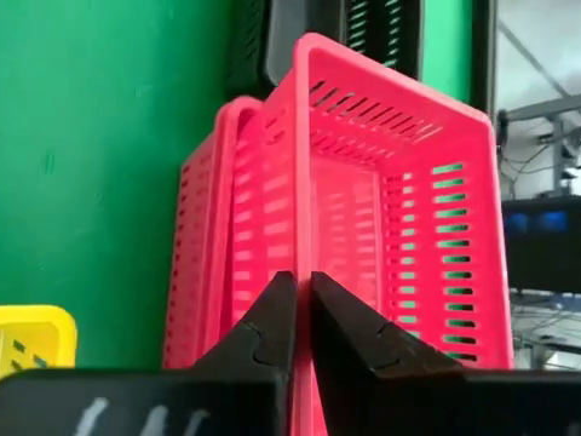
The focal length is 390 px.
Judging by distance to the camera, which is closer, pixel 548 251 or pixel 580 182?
pixel 548 251

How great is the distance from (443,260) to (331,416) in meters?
0.118

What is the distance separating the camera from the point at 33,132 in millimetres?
146

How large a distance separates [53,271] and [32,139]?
0.173 ft

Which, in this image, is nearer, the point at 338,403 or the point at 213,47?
the point at 338,403

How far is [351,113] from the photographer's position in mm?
155

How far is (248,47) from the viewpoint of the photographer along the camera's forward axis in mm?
178

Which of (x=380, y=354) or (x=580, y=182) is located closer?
(x=380, y=354)

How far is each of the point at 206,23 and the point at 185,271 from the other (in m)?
0.130

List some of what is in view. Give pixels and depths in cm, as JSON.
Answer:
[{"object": "red basket", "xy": [380, 206], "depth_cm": 20.2}]

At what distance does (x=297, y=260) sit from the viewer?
0.323ft

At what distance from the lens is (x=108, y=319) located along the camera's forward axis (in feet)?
0.536

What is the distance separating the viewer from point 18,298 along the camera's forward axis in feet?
0.462

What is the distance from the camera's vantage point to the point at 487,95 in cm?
39.5

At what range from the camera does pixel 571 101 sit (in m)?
2.168

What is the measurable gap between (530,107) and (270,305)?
8.930ft

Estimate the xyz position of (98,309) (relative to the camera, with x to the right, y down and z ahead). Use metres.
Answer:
(-0.082, 0.039, 0.161)

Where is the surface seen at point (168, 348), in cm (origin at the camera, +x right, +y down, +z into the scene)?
(-5.5, 5.9, 17.2)
